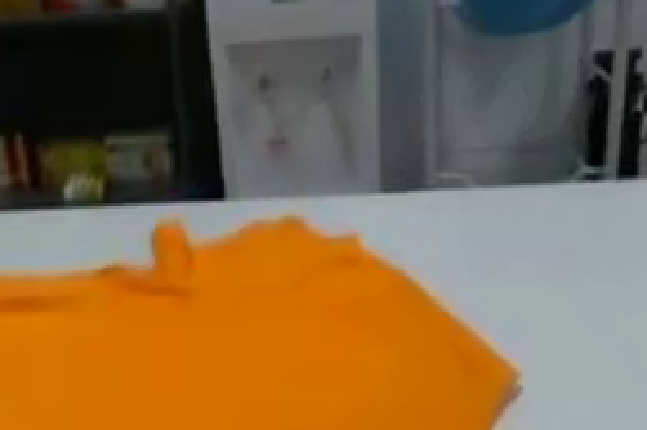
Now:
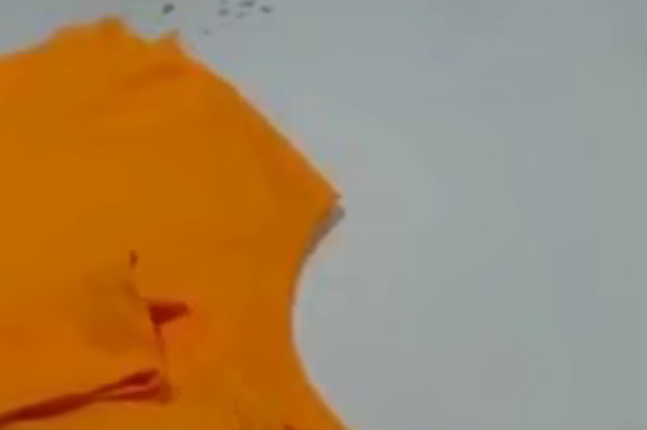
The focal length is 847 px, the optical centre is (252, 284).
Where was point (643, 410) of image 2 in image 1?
out of view
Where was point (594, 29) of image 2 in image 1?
out of view
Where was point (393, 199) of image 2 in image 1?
out of view
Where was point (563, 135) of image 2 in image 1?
out of view
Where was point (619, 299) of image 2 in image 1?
out of view
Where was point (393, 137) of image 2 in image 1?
out of view
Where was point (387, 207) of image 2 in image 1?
out of view
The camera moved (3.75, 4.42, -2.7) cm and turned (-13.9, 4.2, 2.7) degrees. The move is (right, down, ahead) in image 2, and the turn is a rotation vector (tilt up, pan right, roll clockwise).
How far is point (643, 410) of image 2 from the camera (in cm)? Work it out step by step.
Same point in image 1: out of view, so can't triangulate
Depth ≈ 27.6 cm
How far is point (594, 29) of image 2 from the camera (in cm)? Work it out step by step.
Same point in image 1: out of view, so can't triangulate
Depth ≈ 49.3 cm
